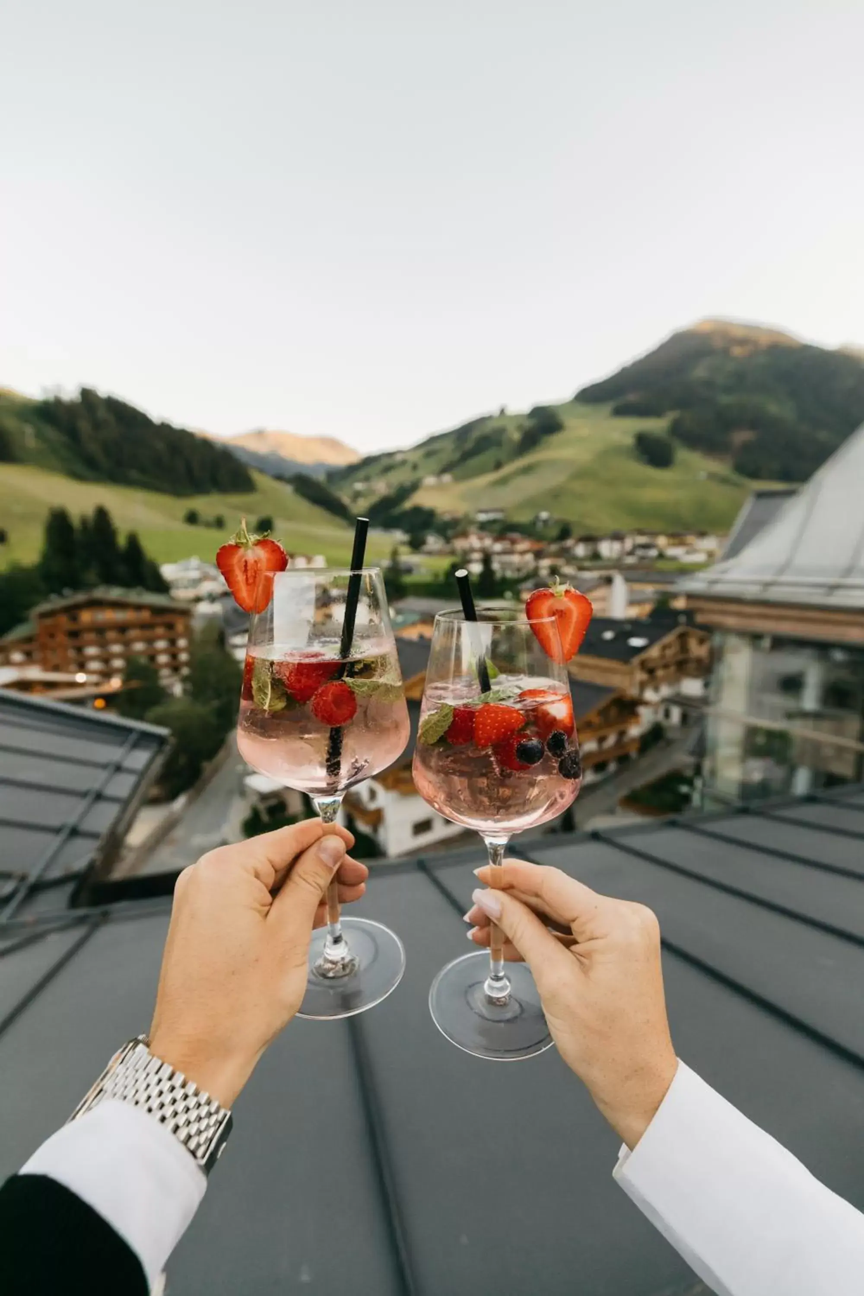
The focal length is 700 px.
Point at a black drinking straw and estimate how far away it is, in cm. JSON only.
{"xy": [347, 634], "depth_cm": 37.8}
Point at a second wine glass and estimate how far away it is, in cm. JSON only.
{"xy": [495, 795], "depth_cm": 35.1}
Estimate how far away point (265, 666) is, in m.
0.371
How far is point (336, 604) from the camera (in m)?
0.380
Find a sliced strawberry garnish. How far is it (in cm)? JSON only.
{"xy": [250, 567], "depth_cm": 38.3}
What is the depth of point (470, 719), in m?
0.346
